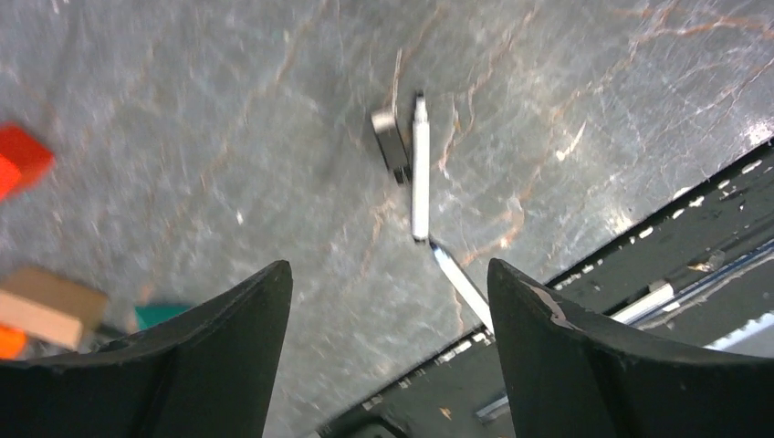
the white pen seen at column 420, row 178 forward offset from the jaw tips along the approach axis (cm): 7.6
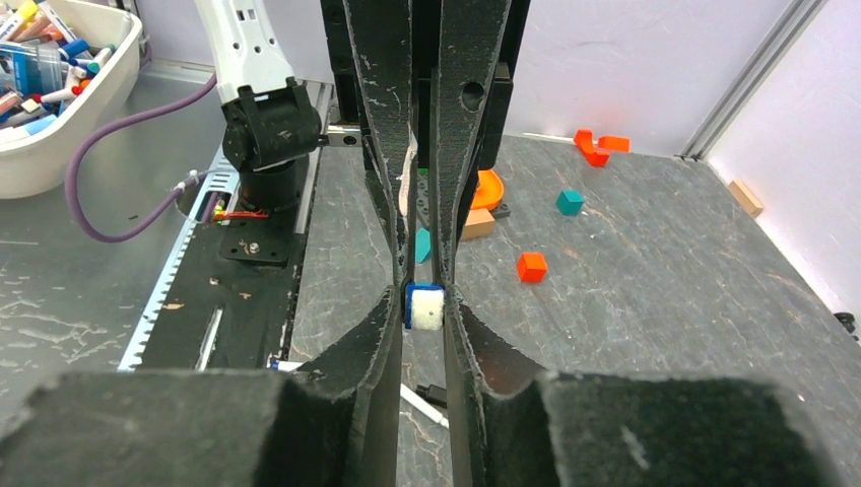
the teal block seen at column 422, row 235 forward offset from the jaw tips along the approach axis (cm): 2.1
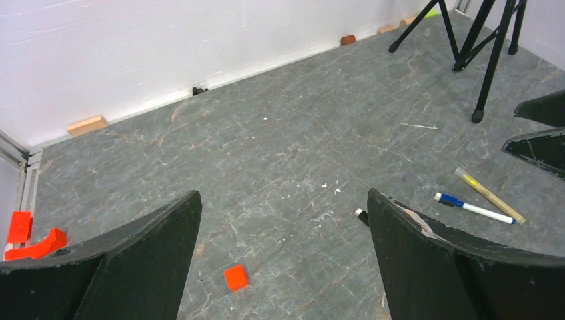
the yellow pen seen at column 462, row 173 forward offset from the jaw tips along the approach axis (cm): 20.8
